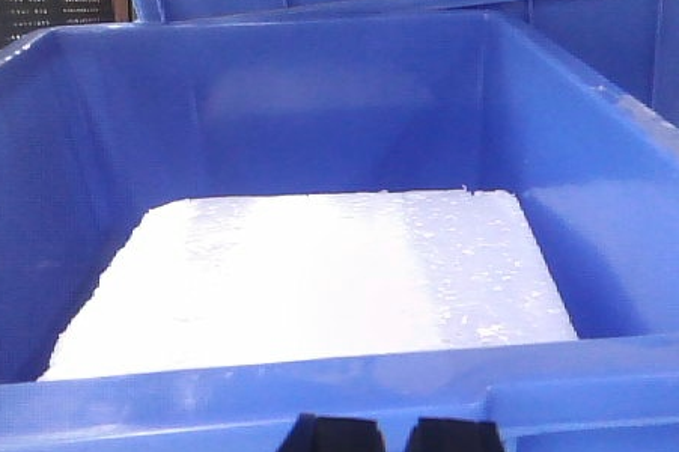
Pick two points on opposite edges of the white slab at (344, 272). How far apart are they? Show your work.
Actual size ≈ 25.6 cm
Opposite edges: (92, 292), (542, 257)
Size in pixels = sqrt((542 - 92)^2 + (292 - 257)^2) = 451 px
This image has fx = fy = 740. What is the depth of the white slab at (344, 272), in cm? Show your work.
Distance from the camera = focal length * actual size / size in pixels = 740 * 25.6 / 451 = 42.0 cm
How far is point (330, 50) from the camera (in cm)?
57.0
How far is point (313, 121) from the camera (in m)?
0.59
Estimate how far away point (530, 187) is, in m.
0.48
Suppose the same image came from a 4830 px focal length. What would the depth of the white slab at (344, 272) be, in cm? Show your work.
Distance from the camera = focal length * actual size / size in pixels = 4830 * 25.6 / 451 = 274.2 cm
